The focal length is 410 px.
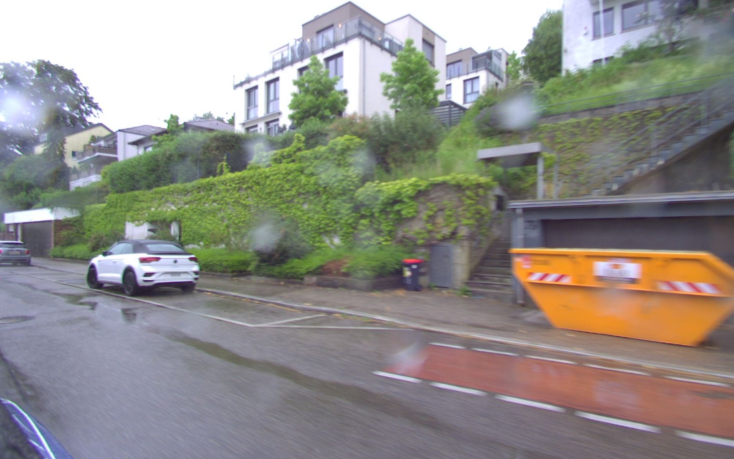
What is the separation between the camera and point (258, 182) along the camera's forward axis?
1677 centimetres

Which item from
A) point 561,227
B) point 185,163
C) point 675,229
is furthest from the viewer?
point 185,163

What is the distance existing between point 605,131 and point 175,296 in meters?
15.1

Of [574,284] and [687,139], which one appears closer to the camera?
[574,284]

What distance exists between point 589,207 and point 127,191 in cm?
2619

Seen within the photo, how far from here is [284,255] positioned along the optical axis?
13.0 m

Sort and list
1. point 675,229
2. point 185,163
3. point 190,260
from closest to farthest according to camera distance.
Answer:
point 675,229 < point 190,260 < point 185,163

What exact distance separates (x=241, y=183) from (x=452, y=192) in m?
10.1

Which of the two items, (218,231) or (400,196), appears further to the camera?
(218,231)

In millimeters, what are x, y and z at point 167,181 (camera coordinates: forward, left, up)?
(22708, 11069, 2558)

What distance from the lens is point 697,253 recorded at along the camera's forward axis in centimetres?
770

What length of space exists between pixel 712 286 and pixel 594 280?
1563mm

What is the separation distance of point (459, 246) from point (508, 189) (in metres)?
3.34

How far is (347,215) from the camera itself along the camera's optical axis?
13.7m

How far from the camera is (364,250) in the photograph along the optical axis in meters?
13.0

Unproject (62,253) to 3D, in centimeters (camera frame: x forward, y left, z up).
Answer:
(2774, 2069, -161)

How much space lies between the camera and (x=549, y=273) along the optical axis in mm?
7632

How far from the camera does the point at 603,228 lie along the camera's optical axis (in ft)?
30.4

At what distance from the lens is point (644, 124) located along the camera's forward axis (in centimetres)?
1407

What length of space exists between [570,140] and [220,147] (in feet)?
49.8

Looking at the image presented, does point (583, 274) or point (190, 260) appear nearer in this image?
point (583, 274)

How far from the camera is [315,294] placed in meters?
10.9

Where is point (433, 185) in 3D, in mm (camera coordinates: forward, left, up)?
(11946, -1921, 1245)
